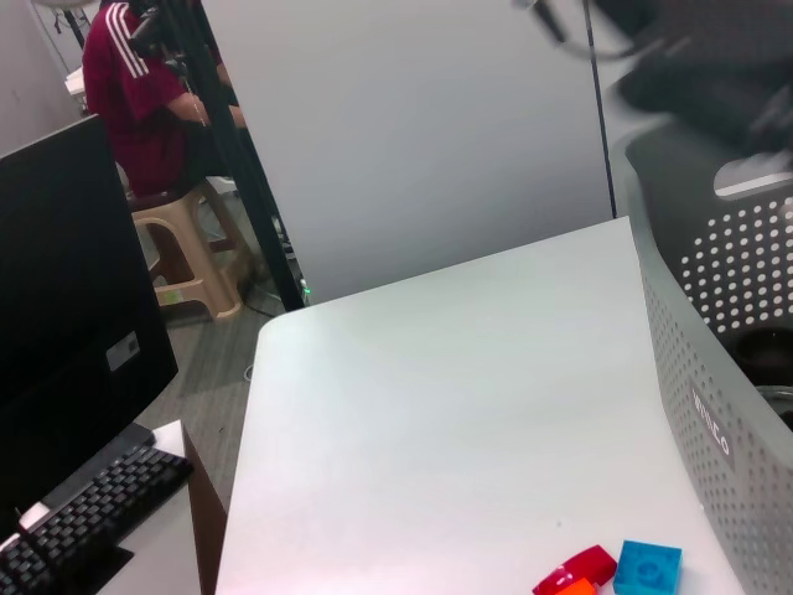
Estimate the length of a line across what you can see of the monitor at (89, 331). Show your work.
True span ≈ 38.1 cm
Edge pixels: (89, 117), (89, 458)
Apparent span = 458 - 117 = 341 px
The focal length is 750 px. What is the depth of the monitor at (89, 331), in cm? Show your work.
Distance from the camera = focal length × true span / apparent span = 750 × 38.1 / 341 = 83.8 cm
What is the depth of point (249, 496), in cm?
56.9
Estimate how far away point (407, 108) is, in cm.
82.1
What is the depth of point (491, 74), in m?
0.819
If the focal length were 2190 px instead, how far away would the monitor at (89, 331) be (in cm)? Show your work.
Distance from the camera = focal length × true span / apparent span = 2190 × 38.1 / 341 = 244.7 cm
